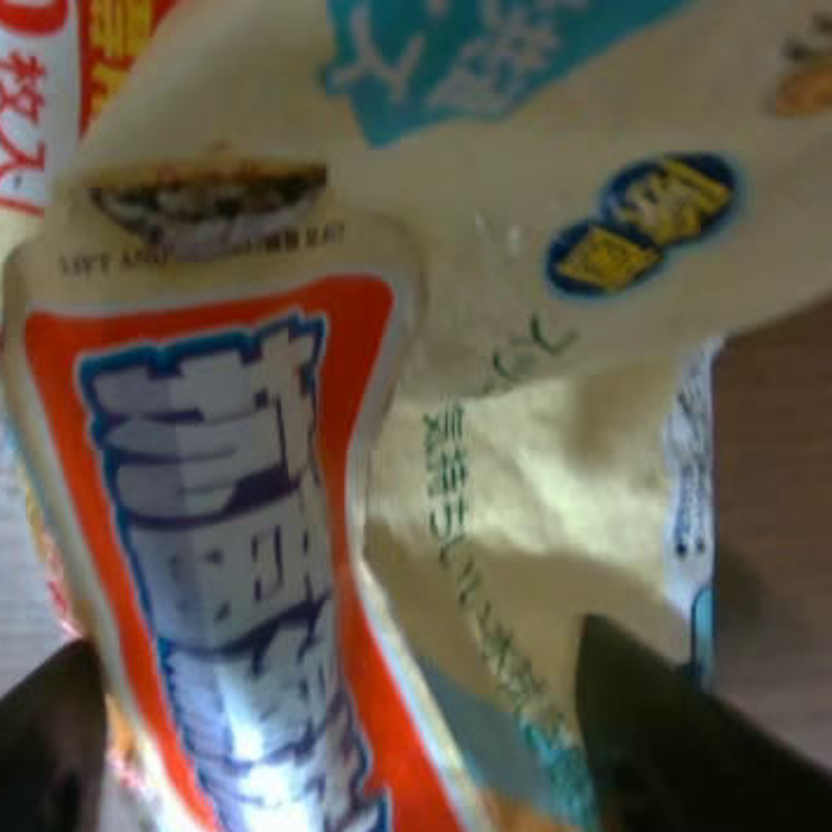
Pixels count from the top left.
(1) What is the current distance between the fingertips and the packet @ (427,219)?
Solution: 5.9 centimeters
